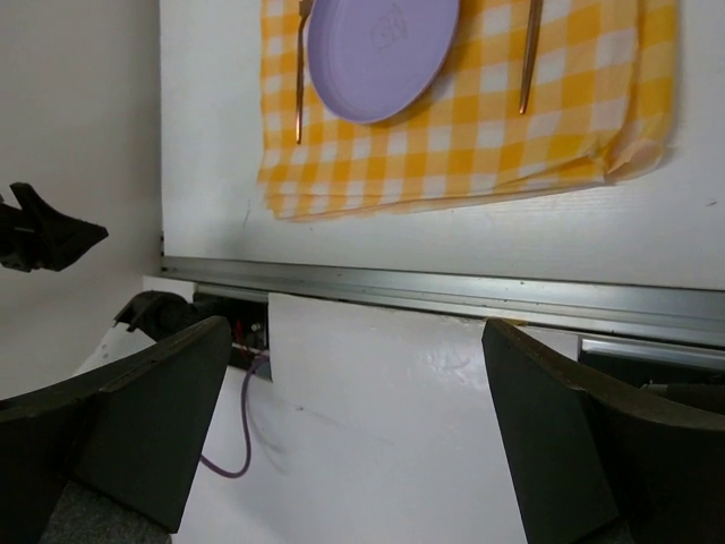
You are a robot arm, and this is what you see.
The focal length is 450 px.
1. Quick one: how much further out is the spot at pixel (129,159) than the spot at pixel (480,360)? Tell me briefly.
Roughly 41.1 cm farther from the camera.
2. I'd like to know the distance between the spot at pixel (480,360) and the spot at pixel (497,211). Tell me briefly.
Straight line: 14.2 cm.
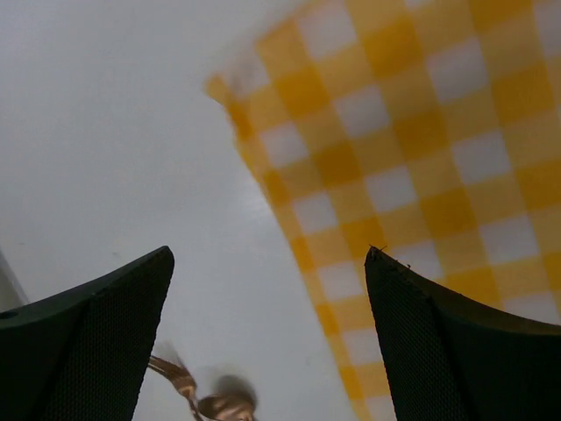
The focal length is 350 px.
3. Quick one: how much further out is the spot at pixel (346,337) than the spot at pixel (298,106)? Tell me briefly.
Roughly 3.5 cm farther from the camera.
4. I'd like to know the distance between the spot at pixel (72,349) and the spot at pixel (346,337). Tell me briefly.
Straight line: 20.5 cm.
